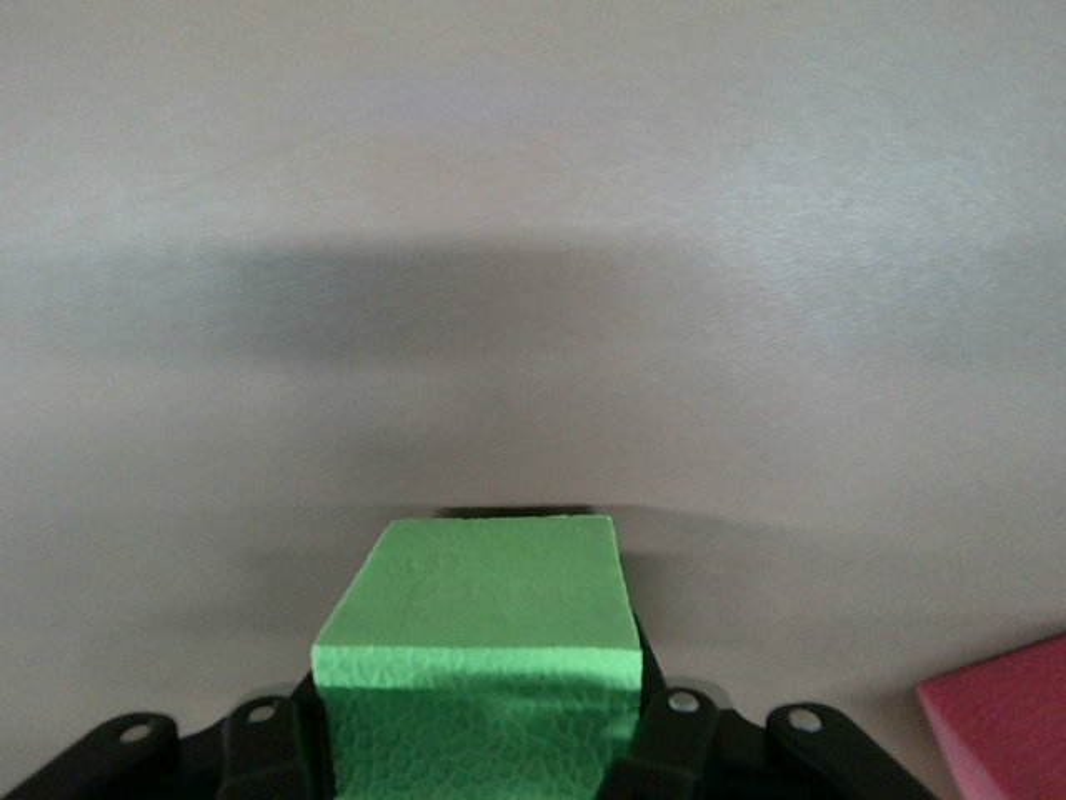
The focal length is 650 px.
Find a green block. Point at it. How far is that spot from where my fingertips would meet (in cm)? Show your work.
Where the fingertips would meet: pixel (494, 637), depth ≈ 16.4 cm
Green block: pixel (475, 659), depth ≈ 11.5 cm
Ahead = object depth − fingertip depth = 11.5 − 16.4 = -4.9 cm
Right of the fingertips ≈ 0.0 cm
Down from the fingertips ≈ -1.4 cm
Distance = √(ahead² + right² + down²) = √((-4.9)² + 0.0² + (-1.4)²) = 5.1 cm
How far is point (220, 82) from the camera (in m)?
0.167
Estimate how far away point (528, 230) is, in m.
0.167
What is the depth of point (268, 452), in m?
0.187
